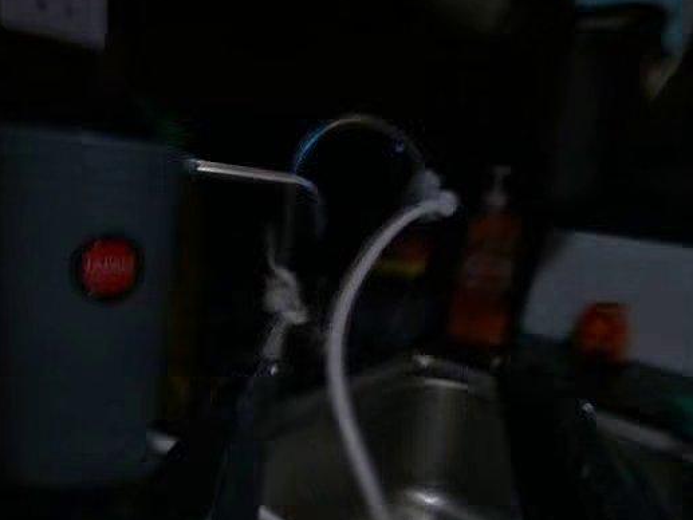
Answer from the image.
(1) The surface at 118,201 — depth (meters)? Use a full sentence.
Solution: In camera coordinates, the surface at 118,201 has a depth of 0.343 meters.
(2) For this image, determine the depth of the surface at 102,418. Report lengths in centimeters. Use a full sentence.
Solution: The surface at 102,418 is at a depth of 36.7 centimeters.
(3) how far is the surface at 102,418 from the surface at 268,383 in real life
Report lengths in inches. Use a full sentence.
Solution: In the real scene, the surface at 268,383 and the surface at 102,418 are separated by 12.6 inches, point to point.
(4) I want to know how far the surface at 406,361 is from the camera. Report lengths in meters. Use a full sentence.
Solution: The camera sees the surface at 406,361 at a depth of 0.763 meters.
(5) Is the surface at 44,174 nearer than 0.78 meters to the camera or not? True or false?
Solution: true
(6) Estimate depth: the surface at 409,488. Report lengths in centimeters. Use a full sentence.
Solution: The z-distance from the camera to the surface at 409,488 is 70.3 centimeters.
